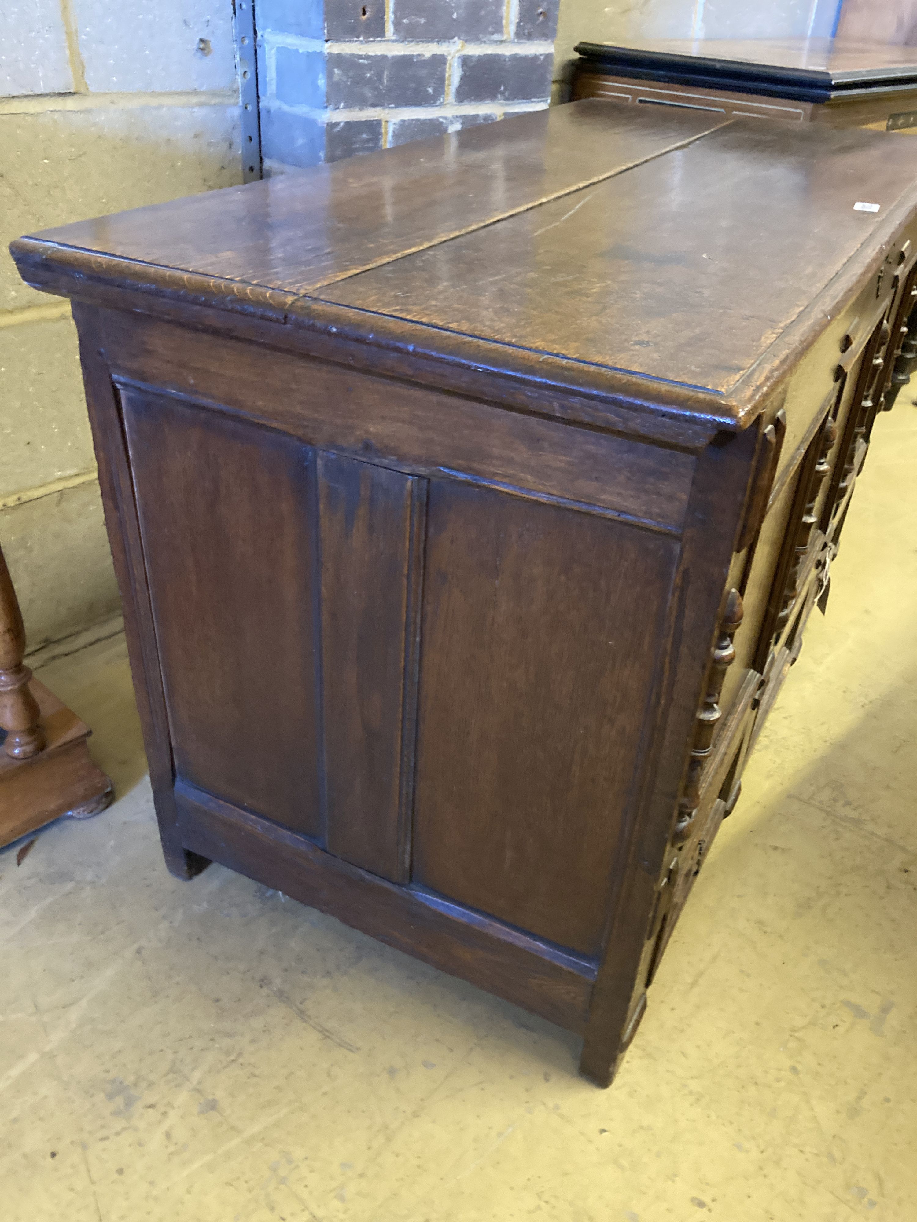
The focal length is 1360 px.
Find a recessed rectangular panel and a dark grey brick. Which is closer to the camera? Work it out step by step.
Recessed rectangular panel: at (533, 705), depth ≈ 129.1 cm
Dark grey brick: at (385, 80), depth ≈ 184.0 cm
Compare the depths: 129.1 < 184.0
Closer to the camera: recessed rectangular panel
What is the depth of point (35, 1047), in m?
1.483
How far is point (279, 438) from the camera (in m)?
1.275
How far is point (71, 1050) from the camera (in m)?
1.482
